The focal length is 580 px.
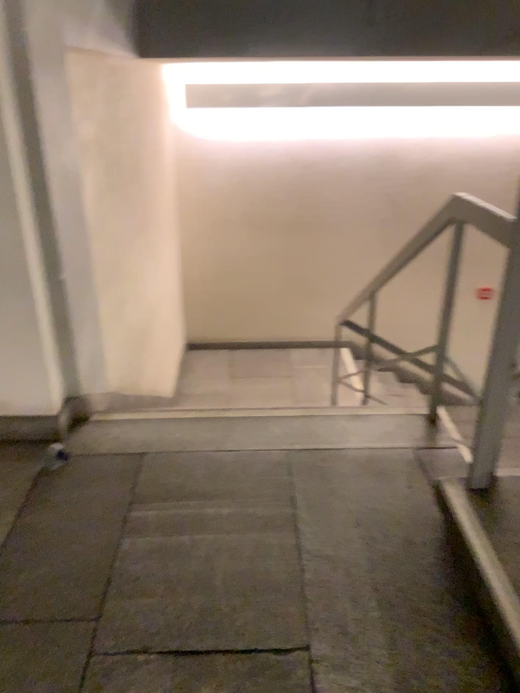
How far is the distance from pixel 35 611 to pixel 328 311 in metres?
2.45

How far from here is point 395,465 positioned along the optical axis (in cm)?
217

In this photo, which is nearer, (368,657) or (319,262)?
(368,657)

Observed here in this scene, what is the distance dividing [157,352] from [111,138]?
1379 millimetres

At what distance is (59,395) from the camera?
240cm

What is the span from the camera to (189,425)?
7.97 feet

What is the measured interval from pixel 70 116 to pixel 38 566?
152 cm

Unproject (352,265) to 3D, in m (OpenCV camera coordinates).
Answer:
(0.56, -0.44, 3.47)

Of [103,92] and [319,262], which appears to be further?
[319,262]

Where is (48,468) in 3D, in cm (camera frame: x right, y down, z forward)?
(-78, 48, 216)

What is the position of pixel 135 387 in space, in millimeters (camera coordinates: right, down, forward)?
(-727, 284, 3416)

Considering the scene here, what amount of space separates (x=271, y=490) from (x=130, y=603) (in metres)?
0.63

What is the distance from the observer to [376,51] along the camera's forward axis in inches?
158

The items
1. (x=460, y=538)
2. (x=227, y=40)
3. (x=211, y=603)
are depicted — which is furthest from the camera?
(x=227, y=40)

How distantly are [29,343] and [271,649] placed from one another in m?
1.45

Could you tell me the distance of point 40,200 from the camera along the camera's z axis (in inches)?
82.5

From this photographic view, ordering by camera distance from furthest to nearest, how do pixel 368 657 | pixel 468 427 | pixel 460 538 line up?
pixel 468 427 > pixel 460 538 > pixel 368 657

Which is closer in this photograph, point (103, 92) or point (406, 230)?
point (103, 92)

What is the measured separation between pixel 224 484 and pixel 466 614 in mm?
885

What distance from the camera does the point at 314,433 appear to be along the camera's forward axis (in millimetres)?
2381

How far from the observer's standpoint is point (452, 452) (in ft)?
7.41

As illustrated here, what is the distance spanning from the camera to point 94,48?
2.32 m

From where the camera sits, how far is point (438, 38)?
12.8ft
